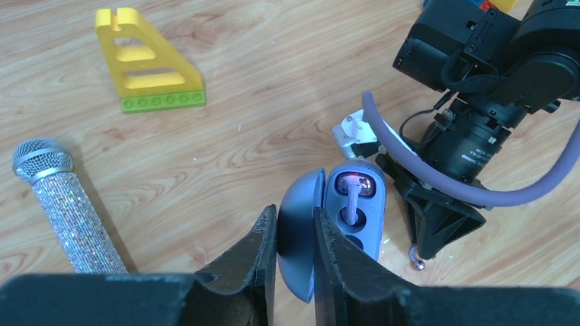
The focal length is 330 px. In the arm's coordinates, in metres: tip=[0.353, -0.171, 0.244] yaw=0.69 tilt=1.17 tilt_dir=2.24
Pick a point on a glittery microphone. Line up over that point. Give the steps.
Glittery microphone: at (41, 157)
Where the gripper would land: (297, 214)
Gap right in the picture ~ -0.248 m
Gap up in the picture ~ 0.080 m
Picture right, in the arm's axes = (cos(yaw), sin(yaw)) = (cos(0.69), sin(0.69)) = (0.771, 0.637)
Picture up, in the arm's axes = (-sin(yaw), cos(yaw)) = (-0.637, 0.771)
Move = gap right * picture right + gap up * picture up = -0.248 * (0.771, 0.637) + 0.080 * (-0.637, 0.771) = (-0.242, -0.096) m
New position = tip + move = (0.353, -0.171) + (-0.242, -0.096) = (0.111, -0.267) m
Distance to move = sqrt((-0.242)**2 + (-0.096)**2) = 0.260 m
Lined up before the move (within 0.02 m)? 0.260 >= 0.02, so no
